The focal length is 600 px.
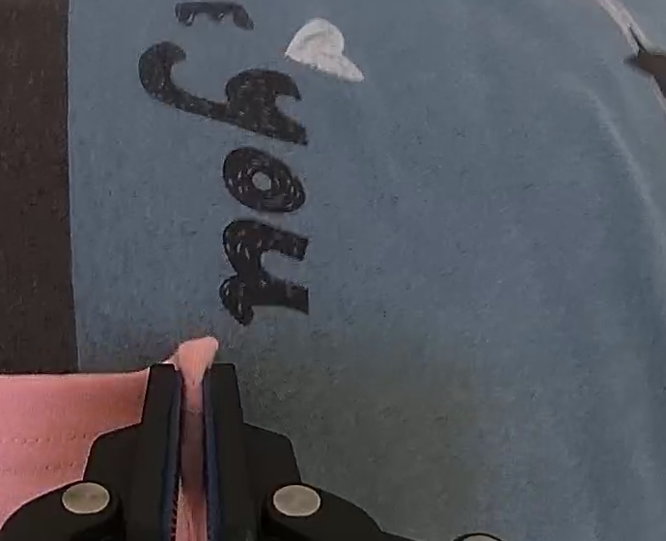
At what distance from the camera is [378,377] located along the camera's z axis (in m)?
0.127

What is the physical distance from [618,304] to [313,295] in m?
0.090

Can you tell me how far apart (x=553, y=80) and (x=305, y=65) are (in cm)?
9.1

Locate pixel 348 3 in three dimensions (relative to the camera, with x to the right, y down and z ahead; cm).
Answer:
(0.8, -8.5, 17.8)

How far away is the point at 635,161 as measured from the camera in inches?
7.28

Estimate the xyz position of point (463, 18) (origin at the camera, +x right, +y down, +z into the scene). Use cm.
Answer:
(4.9, -8.5, 19.1)

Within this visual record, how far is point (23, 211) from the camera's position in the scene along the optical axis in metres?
0.119

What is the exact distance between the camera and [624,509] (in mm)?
130

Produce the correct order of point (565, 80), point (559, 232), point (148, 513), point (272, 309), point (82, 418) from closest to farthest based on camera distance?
1. point (148, 513)
2. point (82, 418)
3. point (272, 309)
4. point (559, 232)
5. point (565, 80)

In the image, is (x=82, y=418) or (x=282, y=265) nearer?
(x=82, y=418)

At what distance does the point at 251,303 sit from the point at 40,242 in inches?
1.89

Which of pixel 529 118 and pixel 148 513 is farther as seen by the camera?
pixel 529 118

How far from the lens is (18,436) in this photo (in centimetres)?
9.7

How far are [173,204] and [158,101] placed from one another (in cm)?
3.1

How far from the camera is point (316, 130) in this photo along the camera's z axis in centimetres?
15.1

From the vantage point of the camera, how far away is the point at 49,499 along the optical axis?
7.0cm

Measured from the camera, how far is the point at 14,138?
0.125m

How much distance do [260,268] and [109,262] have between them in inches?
1.29

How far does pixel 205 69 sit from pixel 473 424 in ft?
0.367

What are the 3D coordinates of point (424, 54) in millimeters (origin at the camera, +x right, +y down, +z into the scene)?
(31, -66, 176)

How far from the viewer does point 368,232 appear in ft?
0.465

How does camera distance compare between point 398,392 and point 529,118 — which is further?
point 529,118

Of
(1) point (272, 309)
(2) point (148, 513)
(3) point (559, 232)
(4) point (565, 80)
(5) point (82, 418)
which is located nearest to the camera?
(2) point (148, 513)
